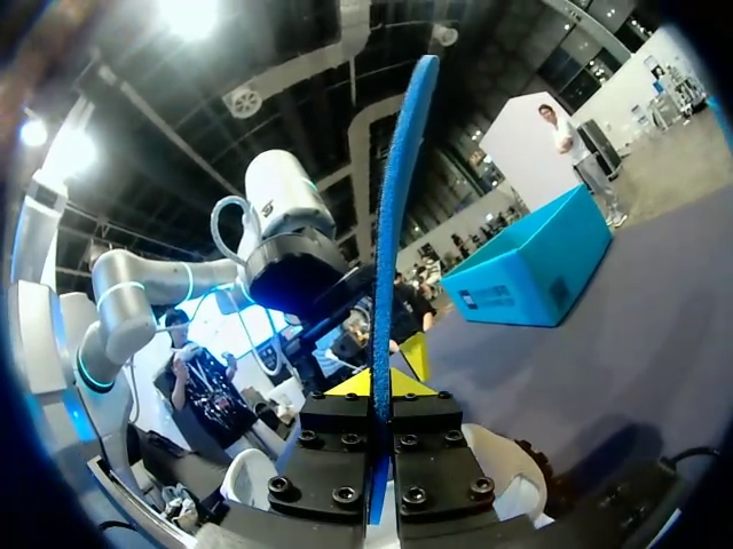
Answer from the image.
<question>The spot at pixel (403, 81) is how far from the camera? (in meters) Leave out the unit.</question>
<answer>4.69</answer>
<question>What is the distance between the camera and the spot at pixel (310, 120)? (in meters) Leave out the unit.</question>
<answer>4.89</answer>
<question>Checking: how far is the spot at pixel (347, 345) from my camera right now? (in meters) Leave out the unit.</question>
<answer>2.67</answer>
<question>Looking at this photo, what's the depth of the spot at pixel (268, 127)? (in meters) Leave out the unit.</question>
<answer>4.48</answer>
